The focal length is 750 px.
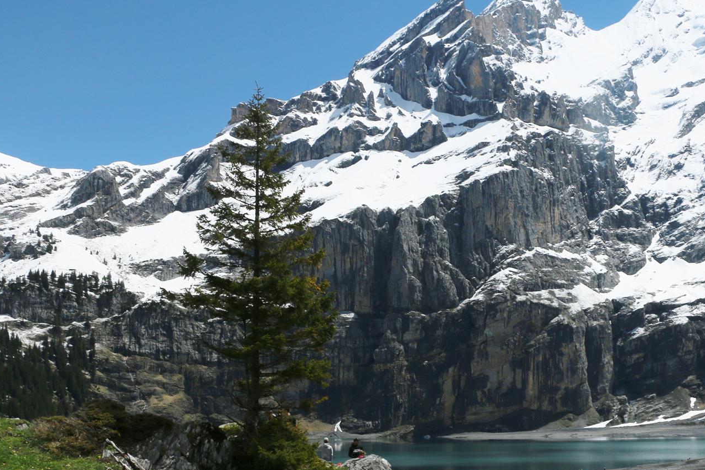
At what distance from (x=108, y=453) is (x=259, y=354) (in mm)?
8229

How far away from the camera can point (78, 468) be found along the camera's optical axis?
28230mm

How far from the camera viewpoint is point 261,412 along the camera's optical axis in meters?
35.9

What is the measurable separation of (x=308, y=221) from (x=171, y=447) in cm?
1386

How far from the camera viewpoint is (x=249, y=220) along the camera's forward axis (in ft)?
125

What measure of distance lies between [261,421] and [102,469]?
316 inches

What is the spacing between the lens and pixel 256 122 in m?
38.8

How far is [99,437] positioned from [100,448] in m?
0.66

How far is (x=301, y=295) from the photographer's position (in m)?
35.6

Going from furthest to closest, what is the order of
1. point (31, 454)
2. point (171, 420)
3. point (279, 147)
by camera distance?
point (279, 147) → point (171, 420) → point (31, 454)

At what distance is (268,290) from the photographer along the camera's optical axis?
117 ft

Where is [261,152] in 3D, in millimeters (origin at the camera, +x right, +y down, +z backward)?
(-4684, -4190, -38932)

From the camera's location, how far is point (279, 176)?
126 feet

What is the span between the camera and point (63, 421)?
105 feet

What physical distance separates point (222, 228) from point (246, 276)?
2.72 meters

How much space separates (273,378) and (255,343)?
2491 millimetres

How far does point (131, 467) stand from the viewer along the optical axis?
27969 millimetres

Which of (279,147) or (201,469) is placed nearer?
(201,469)

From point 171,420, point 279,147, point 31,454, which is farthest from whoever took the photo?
point 279,147

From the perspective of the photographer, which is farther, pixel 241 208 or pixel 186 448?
pixel 241 208

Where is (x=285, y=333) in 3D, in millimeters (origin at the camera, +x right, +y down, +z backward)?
(-3307, 4910, -36768)

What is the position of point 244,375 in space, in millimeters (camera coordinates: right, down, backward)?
(-5214, 6830, -35828)
